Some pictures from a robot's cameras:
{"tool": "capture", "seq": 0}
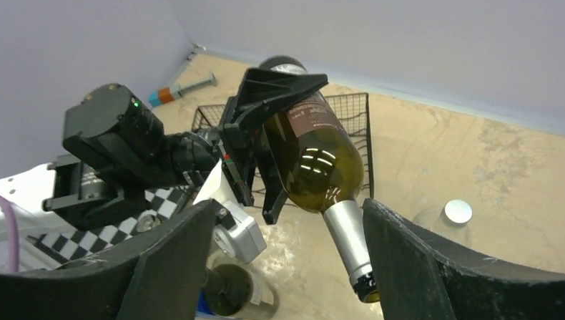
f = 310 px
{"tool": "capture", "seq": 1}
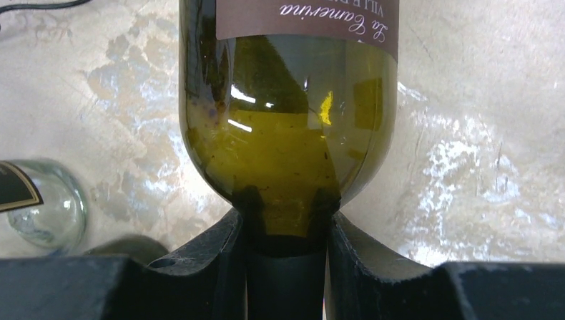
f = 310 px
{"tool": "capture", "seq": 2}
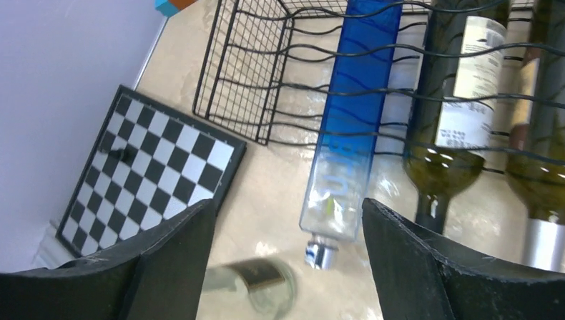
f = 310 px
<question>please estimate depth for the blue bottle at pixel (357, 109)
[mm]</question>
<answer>about 324 millimetres</answer>
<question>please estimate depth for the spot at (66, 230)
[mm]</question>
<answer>about 579 millimetres</answer>
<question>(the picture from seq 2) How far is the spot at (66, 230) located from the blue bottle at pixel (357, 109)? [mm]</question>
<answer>about 574 millimetres</answer>
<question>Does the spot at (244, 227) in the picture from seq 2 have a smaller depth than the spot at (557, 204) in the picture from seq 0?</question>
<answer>yep</answer>
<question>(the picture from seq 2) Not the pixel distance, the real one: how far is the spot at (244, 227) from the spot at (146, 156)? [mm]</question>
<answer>about 213 millimetres</answer>
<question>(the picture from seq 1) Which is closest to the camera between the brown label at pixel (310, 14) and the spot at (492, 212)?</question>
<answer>the brown label at pixel (310, 14)</answer>
